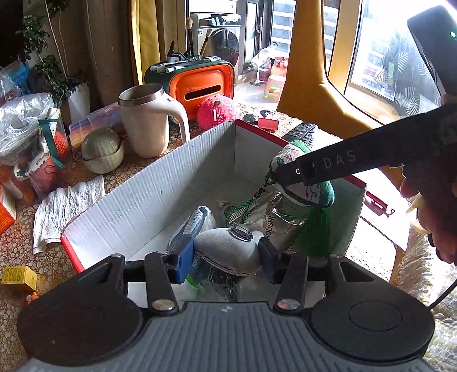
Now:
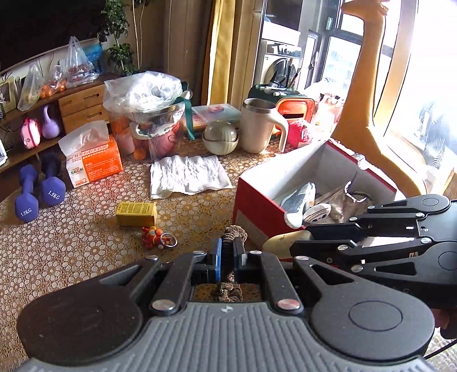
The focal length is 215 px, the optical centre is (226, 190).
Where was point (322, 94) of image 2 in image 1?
[272, 59]
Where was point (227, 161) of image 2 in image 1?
[114, 179]
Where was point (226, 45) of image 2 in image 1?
[151, 28]
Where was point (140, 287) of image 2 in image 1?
on the gripper
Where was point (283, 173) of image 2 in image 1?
[157, 196]
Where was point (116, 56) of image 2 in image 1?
[41, 72]
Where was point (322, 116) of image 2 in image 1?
[275, 82]
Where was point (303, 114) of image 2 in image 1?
[220, 86]
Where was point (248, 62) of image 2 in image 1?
[179, 41]
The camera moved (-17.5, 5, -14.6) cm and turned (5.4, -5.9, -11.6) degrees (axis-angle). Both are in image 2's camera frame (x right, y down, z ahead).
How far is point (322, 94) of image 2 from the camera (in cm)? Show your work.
Match in image 1: (272, 59)
Lens distortion: too large to triangulate
Depth ~ 232.1 cm
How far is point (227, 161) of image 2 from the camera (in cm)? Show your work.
Match in image 1: (114, 179)
Lens distortion: too large to triangulate
Depth ~ 54.1 cm
